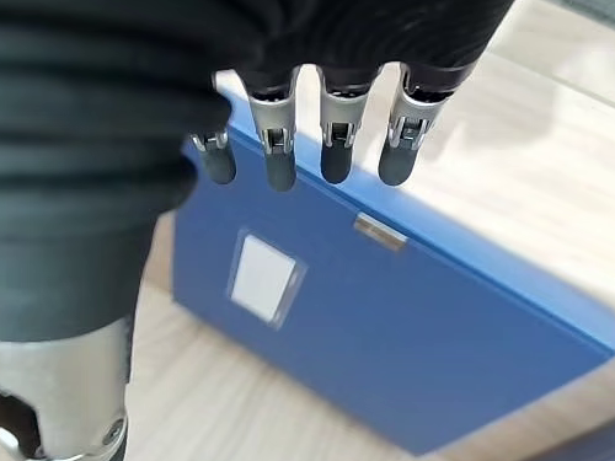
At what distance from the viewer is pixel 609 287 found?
0.276 meters

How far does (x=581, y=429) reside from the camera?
0.335 metres

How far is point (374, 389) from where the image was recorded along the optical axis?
0.362 metres

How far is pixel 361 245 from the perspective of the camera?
272mm

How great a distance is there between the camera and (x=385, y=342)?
317mm

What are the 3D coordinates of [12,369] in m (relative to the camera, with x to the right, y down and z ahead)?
(-0.045, 0.021, 0.053)

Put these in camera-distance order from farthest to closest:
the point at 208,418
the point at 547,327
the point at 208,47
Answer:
the point at 208,418, the point at 547,327, the point at 208,47

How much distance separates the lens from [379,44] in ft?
0.259

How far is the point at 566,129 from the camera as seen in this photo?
248 mm

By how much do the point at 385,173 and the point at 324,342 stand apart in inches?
8.83

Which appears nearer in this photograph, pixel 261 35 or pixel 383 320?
pixel 261 35

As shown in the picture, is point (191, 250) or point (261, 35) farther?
point (191, 250)

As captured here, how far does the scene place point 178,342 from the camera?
15.82 inches

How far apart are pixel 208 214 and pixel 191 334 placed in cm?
16.3

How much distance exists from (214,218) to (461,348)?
8.41 inches

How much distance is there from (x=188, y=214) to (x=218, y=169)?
0.188 meters

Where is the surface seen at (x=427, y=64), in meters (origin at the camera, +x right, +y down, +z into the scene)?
(0.026, -0.036, 0.093)
